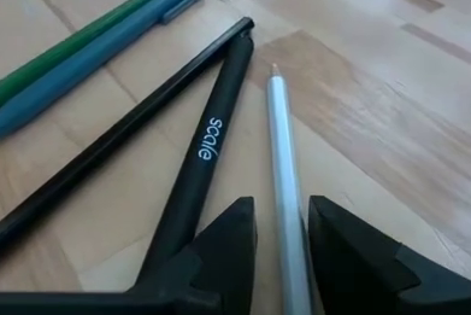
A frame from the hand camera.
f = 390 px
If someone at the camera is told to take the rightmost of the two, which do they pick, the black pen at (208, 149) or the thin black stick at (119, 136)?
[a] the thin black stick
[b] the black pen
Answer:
b
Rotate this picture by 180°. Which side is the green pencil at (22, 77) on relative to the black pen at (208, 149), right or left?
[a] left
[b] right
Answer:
b
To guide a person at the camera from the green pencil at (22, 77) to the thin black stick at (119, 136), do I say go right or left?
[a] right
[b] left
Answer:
a
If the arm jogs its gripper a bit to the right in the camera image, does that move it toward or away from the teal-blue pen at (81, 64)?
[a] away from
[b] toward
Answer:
a
